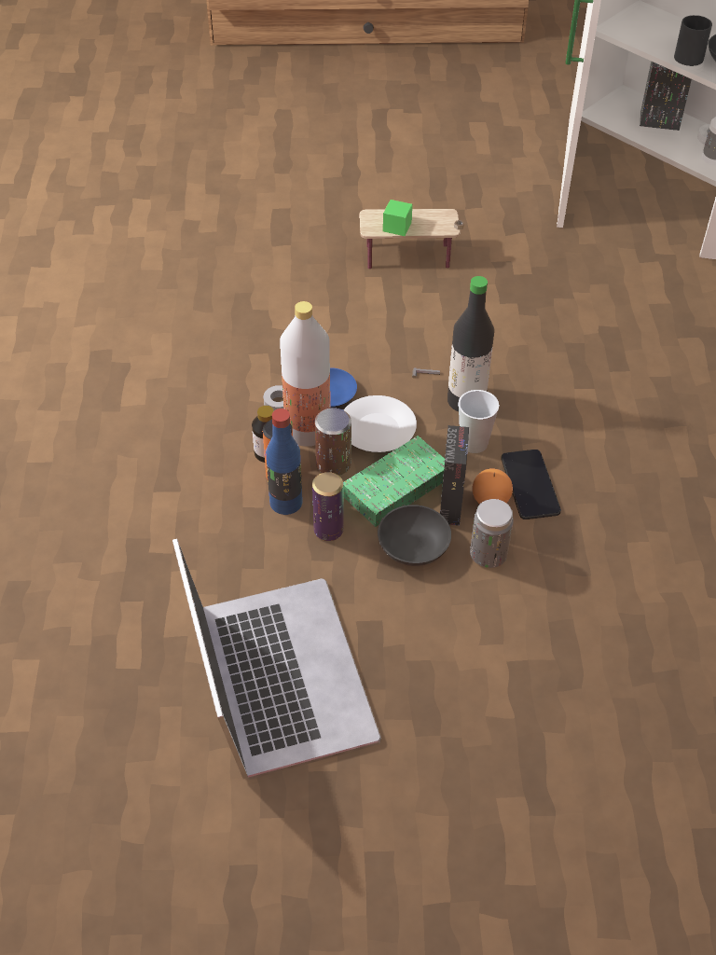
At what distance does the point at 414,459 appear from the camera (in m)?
2.229

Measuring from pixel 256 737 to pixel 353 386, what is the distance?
78.0 cm

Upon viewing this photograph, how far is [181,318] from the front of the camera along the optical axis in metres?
2.530

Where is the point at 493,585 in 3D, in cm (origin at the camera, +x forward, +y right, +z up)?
(209.2, 23.5, -18.6)

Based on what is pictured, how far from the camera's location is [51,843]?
5.851 ft

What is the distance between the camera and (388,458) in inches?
87.80

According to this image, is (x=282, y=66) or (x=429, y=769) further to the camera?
(x=282, y=66)

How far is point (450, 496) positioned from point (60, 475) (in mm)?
729

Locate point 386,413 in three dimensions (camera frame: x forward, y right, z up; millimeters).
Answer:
(2349, 55, 124)

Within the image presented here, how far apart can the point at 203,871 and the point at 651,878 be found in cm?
65.0

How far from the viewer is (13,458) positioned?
2.274m

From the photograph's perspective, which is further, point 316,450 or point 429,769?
point 316,450

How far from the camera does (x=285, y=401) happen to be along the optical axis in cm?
223.7

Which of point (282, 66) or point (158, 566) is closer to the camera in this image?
point (158, 566)

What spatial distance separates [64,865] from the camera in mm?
1762

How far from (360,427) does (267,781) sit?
75.0 cm

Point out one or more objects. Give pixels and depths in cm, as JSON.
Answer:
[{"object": "can", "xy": [333, 441], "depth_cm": 217.2}, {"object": "cube", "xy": [397, 217], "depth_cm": 253.2}]

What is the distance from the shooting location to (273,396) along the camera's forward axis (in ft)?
7.795
